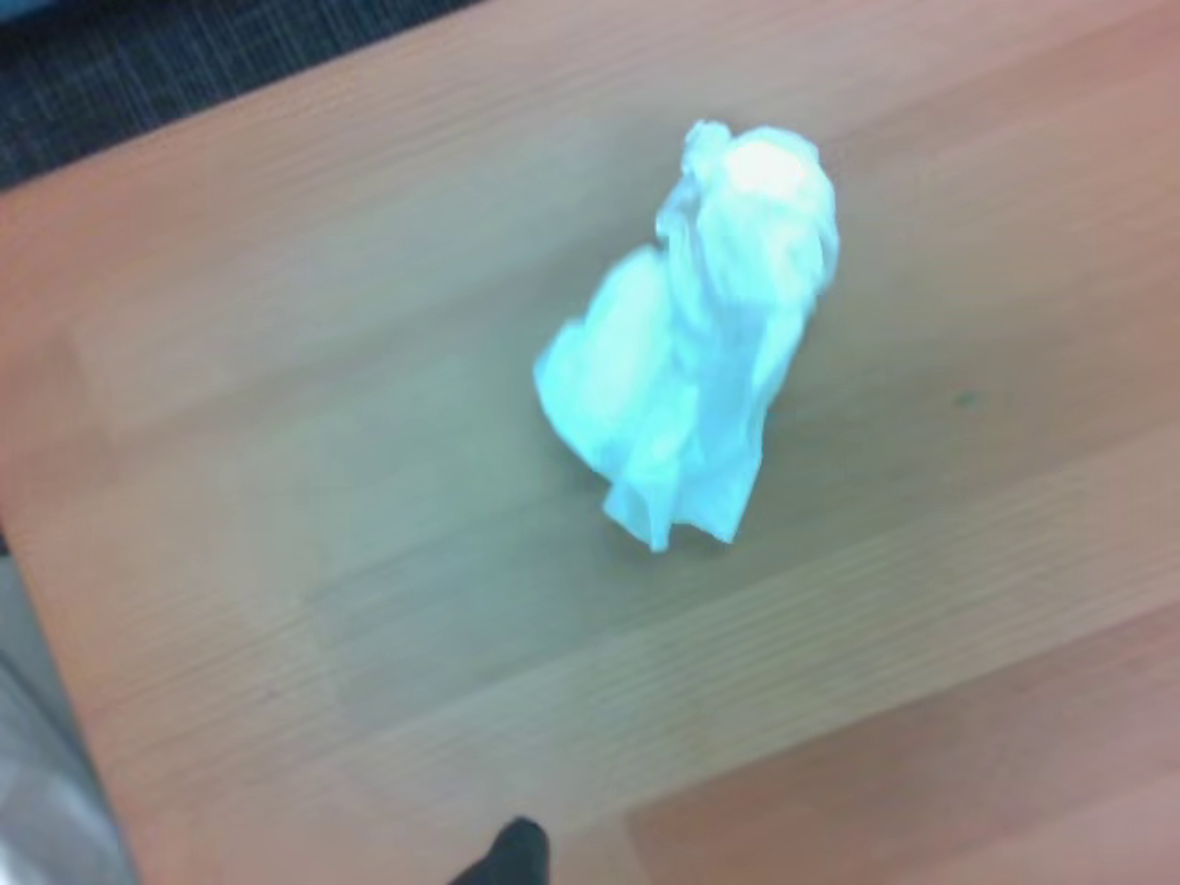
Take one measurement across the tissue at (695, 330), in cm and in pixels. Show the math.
Physical size ≈ 4.9 cm
Edge pixels: (595, 293), (790, 366)
Size in pixels = sqrt((790 - 595)^2 + (366 - 293)^2) = 208 px
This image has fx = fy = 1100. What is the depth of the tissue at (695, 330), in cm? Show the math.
Depth = focal length * physical size / size in pixels = 1100 * 4.9 / 208 = 25.9 cm
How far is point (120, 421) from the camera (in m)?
0.281
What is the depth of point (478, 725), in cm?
28.0
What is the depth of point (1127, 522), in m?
0.278
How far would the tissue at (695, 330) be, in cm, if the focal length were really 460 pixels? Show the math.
Depth = focal length * physical size / size in pixels = 460 * 4.9 / 208 = 10.8 cm
